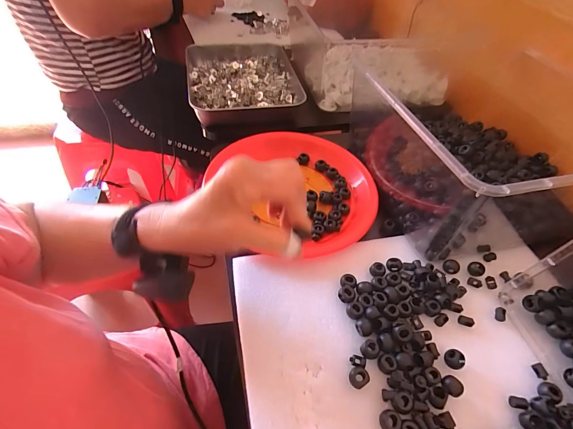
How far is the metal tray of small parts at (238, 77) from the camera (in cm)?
60.2
